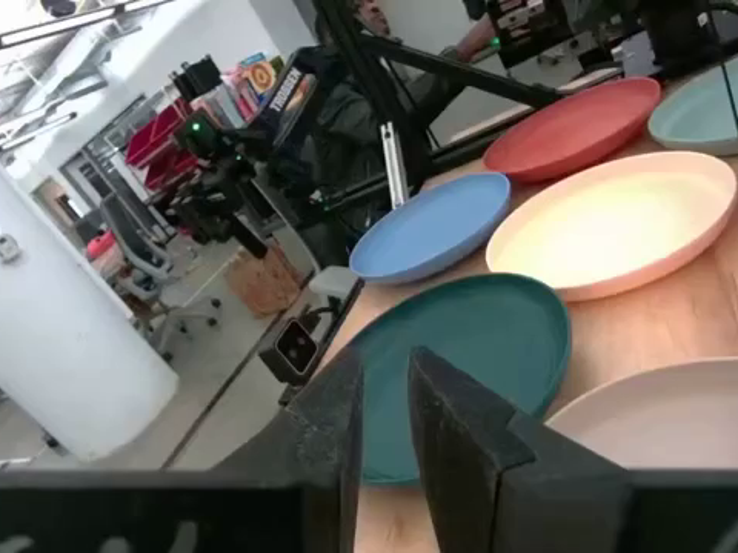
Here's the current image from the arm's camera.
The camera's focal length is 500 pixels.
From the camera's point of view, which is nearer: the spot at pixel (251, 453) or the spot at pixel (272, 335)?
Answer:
spot at pixel (251, 453)
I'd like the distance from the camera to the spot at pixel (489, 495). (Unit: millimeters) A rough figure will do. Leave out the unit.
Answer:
65
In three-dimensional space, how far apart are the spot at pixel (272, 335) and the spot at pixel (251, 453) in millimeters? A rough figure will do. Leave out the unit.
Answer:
414
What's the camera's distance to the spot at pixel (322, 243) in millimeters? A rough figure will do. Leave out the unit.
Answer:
895
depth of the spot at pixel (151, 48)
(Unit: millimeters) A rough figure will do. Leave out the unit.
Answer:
3157
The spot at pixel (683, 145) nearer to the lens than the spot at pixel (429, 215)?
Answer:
Yes
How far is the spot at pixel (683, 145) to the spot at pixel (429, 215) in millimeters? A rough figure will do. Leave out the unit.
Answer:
271
